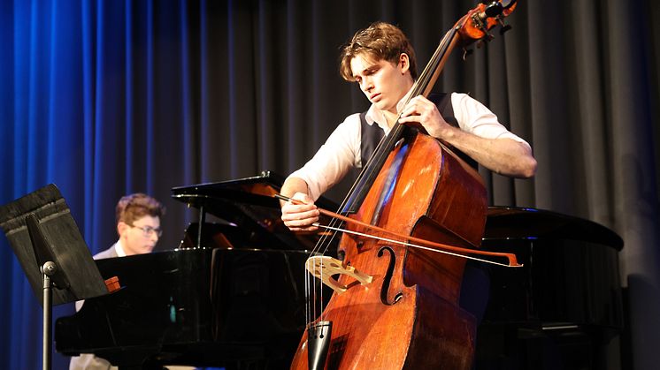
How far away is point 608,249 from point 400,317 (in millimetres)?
3131

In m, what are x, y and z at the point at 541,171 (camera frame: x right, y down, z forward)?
(1.02, -0.06, 7.61)

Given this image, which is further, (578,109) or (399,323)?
(578,109)

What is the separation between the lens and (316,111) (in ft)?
30.3

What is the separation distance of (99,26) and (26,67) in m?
0.76

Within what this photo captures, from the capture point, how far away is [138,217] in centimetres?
887

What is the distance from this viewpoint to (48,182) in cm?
1073

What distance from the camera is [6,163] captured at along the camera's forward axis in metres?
11.0

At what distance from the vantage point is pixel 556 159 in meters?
7.62

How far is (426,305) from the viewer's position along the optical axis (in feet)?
11.2

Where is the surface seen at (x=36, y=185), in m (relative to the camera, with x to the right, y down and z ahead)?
(-1.99, 0.01, 10.70)

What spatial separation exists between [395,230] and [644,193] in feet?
11.9

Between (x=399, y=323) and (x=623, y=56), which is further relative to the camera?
(x=623, y=56)

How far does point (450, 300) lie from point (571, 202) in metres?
4.00

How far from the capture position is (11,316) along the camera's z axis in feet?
34.8

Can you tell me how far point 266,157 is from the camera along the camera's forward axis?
377 inches

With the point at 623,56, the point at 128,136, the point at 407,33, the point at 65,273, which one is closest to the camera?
the point at 65,273

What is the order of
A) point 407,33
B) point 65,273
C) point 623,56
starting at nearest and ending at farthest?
point 65,273
point 623,56
point 407,33

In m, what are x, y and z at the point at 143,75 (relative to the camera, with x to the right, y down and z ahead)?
(-1.25, -0.74, 10.62)

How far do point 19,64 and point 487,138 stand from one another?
7.26m

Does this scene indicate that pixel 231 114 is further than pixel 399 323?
Yes

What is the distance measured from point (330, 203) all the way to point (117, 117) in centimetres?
496

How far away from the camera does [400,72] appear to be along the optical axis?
4.89 m
